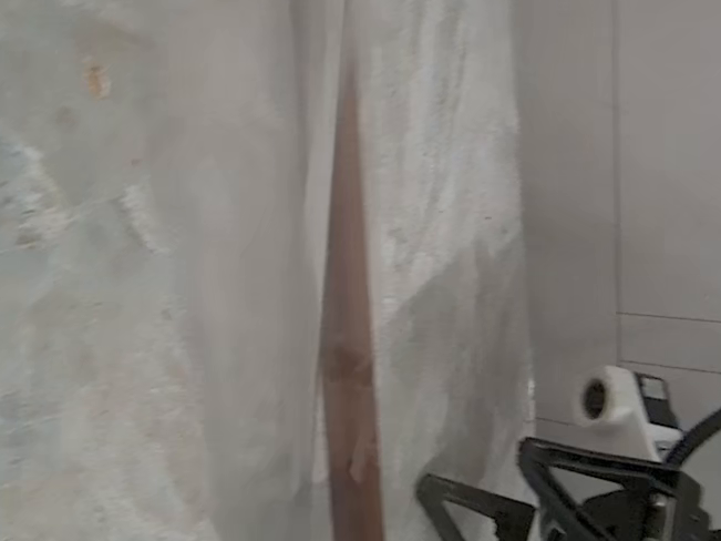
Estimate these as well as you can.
I wonder if pixel <631, 389> is further away from the camera than pixel <144, 356>. (Y/N)
Y
Which has more distance from the camera: pixel <2, 521> or pixel <477, 369>?
Pixel <477, 369> is further away.
What is the distance between the camera and pixel <454, 358>?
466 mm from the camera.
Which has more distance from the camera: pixel <47, 70> or pixel <413, 26>?
Pixel <413, 26> is deeper.
What distance separates pixel <47, 70> from pixel <477, 369>?
Roughly 360 mm in a straight line.
